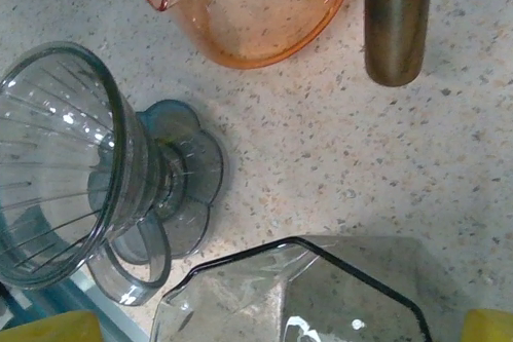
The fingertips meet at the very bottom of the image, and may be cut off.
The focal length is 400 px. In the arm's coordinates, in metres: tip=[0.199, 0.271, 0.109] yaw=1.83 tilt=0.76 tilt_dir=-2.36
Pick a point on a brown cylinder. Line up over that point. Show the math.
Brown cylinder: pixel (395, 3)
Where the gripper would land: (375, 294)
Gap right in the image ≈ 0.027 m
Gap up in the image ≈ 0.095 m
Image right, in the arm's axes = (cos(yaw), sin(yaw)) = (cos(1.83), sin(1.83)) = (-0.256, 0.967)
Image up, in the arm's axes = (-sin(yaw), cos(yaw)) = (-0.967, -0.256)
Move = gap right × image right + gap up × image up = 0.027 × (-0.256, 0.967) + 0.095 × (-0.967, -0.256) = (-0.099, 0.002) m
New position = tip + move = (0.199, 0.271) + (-0.099, 0.002) = (0.100, 0.273) m
Length of the move = √((-0.099)² + 0.002²) = 0.099 m
Lined up before moving (within 0.02 m)? 0.099 ≥ 0.02, so no
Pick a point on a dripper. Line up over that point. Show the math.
Dripper: pixel (57, 167)
Where the gripper would land: (375, 294)
Gap right in the image ≈ -0.149 m
Gap up in the image ≈ 0.064 m
Image right, in the arm's axes = (cos(yaw), sin(yaw)) = (cos(1.83), sin(1.83)) = (-0.256, 0.967)
Image up, in the arm's axes = (-sin(yaw), cos(yaw)) = (-0.967, -0.256)
Move = gap right × image right + gap up × image up = -0.149 × (-0.256, 0.967) + 0.064 × (-0.967, -0.256) = (-0.024, -0.160) m
New position = tip + move = (0.199, 0.271) + (-0.024, -0.160) = (0.175, 0.111) m
Length of the move = √((-0.024)² + (-0.160)²) = 0.162 m
Lined up before moving (within 0.02 m)? 0.162 ≥ 0.02, so no
